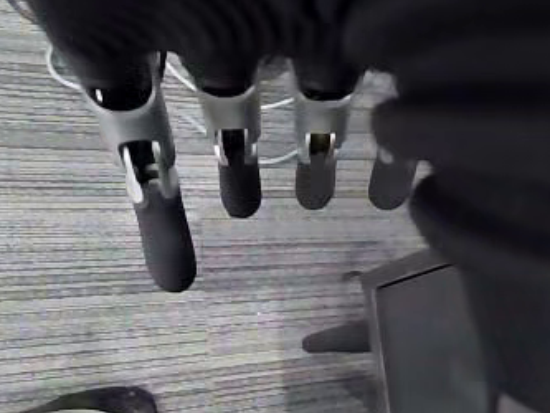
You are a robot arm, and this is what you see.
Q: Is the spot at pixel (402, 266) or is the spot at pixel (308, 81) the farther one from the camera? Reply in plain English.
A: Probably the spot at pixel (402, 266).
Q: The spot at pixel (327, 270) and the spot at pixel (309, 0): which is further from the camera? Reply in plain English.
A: The spot at pixel (327, 270), it's more distant.
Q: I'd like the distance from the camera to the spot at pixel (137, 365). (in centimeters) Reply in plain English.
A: The camera is 56.0 cm from the spot at pixel (137, 365).
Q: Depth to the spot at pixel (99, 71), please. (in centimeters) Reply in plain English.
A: 10.4 cm or so.
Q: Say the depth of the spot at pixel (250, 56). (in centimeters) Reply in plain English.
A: It's 9.6 cm away.
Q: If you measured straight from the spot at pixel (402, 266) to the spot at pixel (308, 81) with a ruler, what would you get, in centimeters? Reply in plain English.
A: Best guess: 27.1 cm.
